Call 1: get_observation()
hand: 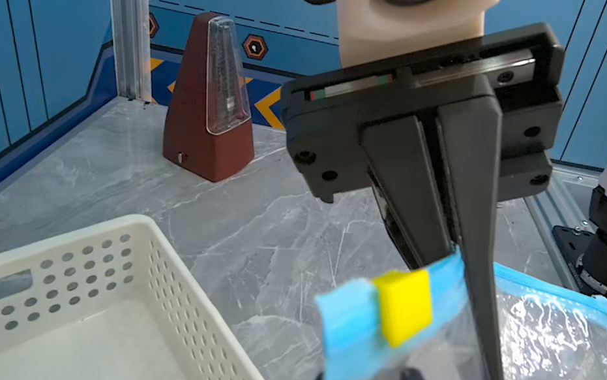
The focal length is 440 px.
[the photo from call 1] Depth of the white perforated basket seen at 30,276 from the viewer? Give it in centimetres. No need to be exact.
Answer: 40 cm
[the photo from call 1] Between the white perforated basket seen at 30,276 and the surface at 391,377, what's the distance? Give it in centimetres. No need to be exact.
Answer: 39 cm
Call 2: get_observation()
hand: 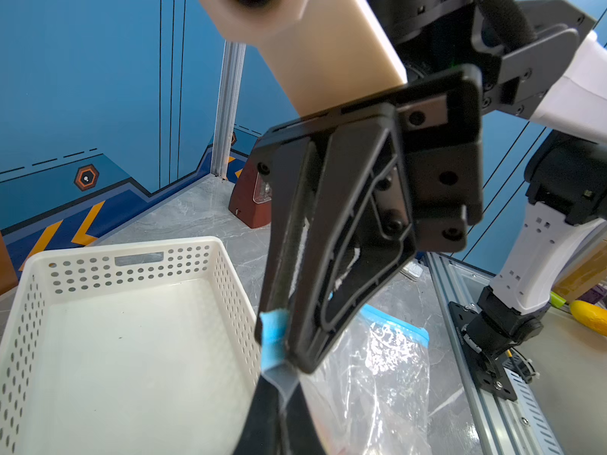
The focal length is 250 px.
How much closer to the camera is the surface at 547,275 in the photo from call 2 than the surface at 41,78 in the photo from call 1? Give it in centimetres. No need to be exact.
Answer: 23 cm
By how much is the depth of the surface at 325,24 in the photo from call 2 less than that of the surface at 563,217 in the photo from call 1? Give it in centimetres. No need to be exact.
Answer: 57 cm
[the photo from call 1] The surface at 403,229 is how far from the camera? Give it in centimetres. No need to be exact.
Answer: 14 cm
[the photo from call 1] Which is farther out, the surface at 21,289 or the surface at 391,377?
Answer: the surface at 21,289
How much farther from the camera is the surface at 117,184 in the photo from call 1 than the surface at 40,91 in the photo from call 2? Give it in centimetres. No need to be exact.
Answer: 31 cm
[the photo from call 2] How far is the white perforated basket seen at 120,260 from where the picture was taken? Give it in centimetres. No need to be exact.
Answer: 38 cm
